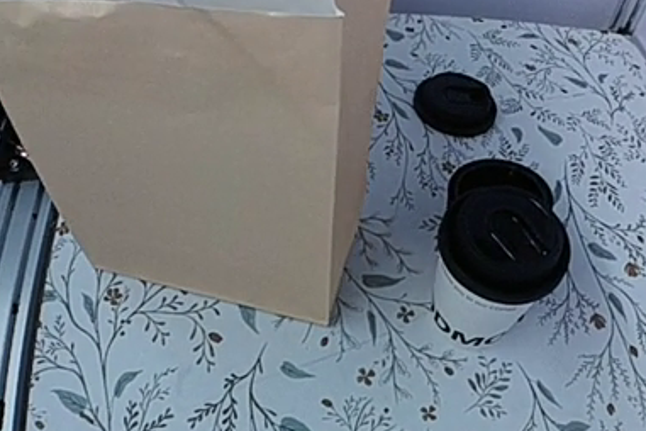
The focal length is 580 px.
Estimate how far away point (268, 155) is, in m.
0.28
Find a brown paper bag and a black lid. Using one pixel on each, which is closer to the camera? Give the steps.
Brown paper bag: pixel (190, 94), depth: about 25.6 cm
Black lid: pixel (502, 246), depth: about 35.5 cm
Depths: 25.6 < 35.5
Closer: brown paper bag
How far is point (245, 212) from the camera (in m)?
0.33
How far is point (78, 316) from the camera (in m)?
0.43
